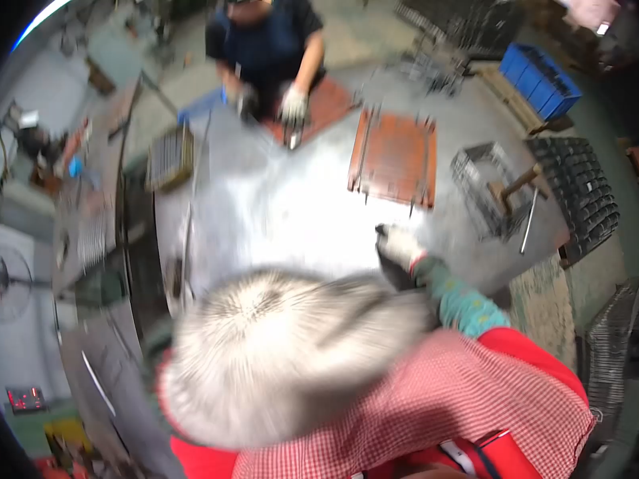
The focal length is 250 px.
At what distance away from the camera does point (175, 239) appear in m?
0.698

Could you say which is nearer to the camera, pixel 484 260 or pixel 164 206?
pixel 484 260

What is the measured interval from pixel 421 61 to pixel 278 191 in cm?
78.2

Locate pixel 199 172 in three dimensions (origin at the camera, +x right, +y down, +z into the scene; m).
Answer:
(-0.413, -0.228, 0.749)

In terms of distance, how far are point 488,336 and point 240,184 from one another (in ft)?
2.349

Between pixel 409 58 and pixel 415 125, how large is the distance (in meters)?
0.399

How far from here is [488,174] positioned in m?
0.594

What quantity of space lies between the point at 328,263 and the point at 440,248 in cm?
29.8

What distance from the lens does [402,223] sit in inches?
24.40

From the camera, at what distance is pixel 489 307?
322mm

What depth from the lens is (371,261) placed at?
601 millimetres

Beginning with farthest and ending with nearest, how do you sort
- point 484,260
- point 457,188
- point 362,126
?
point 362,126
point 457,188
point 484,260

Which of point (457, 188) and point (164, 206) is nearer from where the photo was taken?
point (457, 188)

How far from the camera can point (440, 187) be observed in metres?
0.626

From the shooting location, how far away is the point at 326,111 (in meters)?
0.725

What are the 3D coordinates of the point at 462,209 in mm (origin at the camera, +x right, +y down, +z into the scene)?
(402, -86, 608)

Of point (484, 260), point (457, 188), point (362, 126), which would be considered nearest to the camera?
point (484, 260)

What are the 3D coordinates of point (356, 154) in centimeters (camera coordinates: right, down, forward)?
(10.3, -24.5, 67.3)

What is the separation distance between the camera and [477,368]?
181mm

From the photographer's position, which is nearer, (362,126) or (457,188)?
(457,188)

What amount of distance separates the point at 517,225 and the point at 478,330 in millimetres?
474

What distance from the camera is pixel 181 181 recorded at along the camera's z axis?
0.721 meters

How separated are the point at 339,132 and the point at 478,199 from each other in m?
0.460
